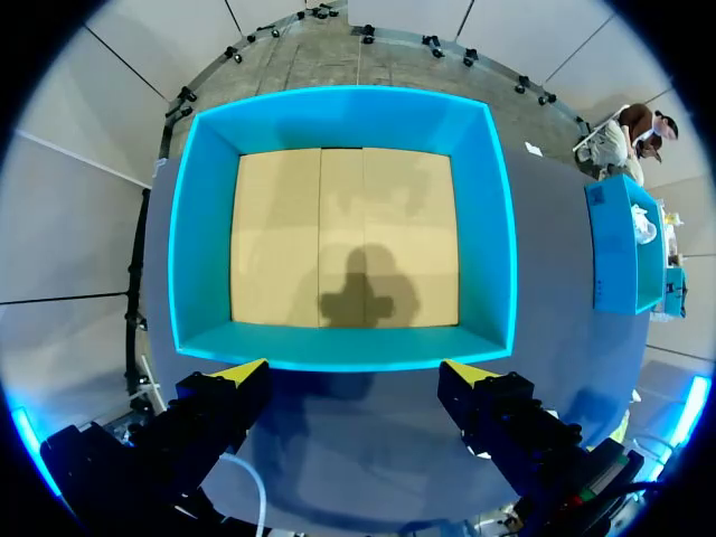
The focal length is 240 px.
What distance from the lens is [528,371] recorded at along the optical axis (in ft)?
1.14

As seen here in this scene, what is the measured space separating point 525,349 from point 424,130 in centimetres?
41.5

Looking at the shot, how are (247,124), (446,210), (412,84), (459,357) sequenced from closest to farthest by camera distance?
(459,357)
(247,124)
(446,210)
(412,84)

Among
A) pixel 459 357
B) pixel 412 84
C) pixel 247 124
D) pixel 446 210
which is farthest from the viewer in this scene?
pixel 412 84

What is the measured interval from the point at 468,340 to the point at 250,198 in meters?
0.37

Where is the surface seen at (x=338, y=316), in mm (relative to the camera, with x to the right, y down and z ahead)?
(-26, 61, 339)

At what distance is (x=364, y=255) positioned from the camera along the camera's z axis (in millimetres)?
340

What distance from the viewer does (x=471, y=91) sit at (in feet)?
3.75

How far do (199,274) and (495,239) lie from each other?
36.2cm

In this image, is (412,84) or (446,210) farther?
(412,84)

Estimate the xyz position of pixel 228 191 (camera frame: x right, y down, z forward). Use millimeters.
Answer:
(-201, -130, 320)

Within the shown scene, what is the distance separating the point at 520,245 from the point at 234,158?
513 millimetres

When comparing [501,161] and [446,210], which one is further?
[446,210]

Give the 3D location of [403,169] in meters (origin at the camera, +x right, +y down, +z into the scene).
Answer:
(0.074, -0.164, 0.340)

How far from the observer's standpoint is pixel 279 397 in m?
0.34

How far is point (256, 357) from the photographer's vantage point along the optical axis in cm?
20.8

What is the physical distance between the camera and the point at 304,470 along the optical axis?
344 mm

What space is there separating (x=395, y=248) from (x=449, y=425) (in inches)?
13.16

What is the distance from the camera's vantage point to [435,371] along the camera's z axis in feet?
1.13

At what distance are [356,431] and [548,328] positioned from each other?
0.42 meters

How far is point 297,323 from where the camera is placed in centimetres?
33.9

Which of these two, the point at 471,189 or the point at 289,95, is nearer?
the point at 289,95

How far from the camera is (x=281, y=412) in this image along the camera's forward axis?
34.3 centimetres
